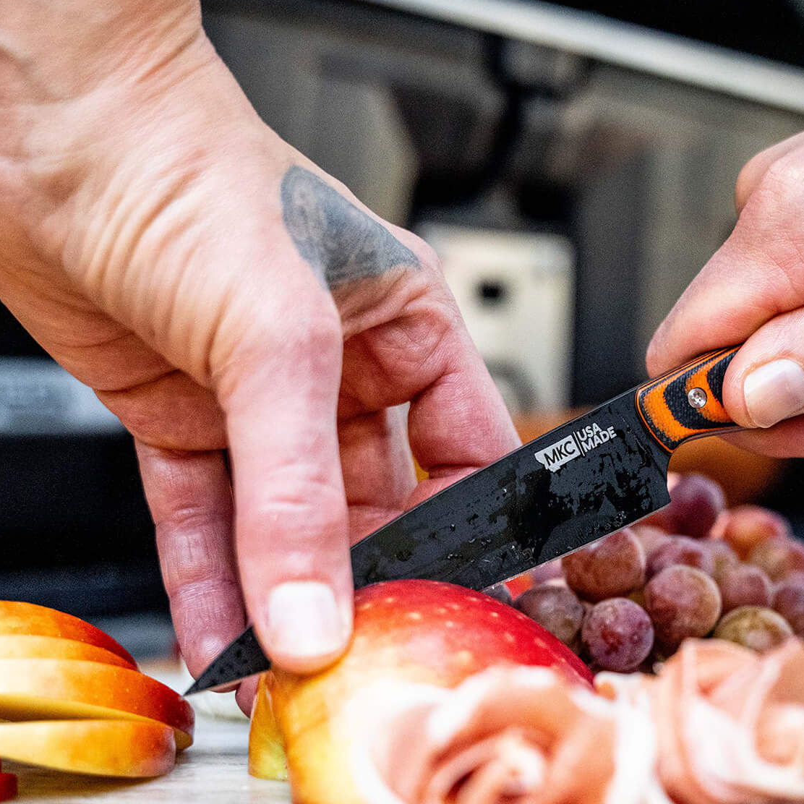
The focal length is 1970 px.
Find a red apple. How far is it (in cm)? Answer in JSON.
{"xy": [400, 653], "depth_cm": 38.0}
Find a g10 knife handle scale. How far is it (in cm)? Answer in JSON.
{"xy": [686, 400], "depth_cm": 43.6}
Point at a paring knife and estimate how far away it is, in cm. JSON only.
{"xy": [534, 496], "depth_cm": 42.8}
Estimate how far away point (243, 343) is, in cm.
38.6
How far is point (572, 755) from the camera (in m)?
0.324
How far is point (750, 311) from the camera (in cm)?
44.3
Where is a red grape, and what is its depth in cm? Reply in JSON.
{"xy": [682, 604], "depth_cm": 45.1}
